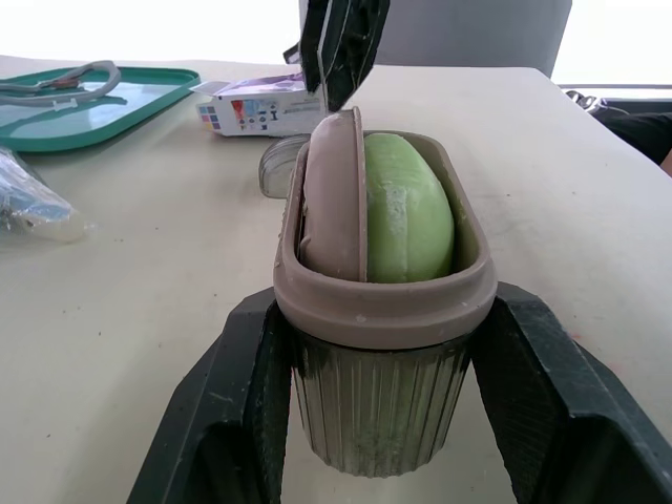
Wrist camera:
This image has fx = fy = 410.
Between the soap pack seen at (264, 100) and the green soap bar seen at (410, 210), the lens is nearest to the green soap bar.
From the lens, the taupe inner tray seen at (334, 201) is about 7.5 cm away.
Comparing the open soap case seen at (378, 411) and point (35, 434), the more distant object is point (35, 434).
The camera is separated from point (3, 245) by 23.3 cm.
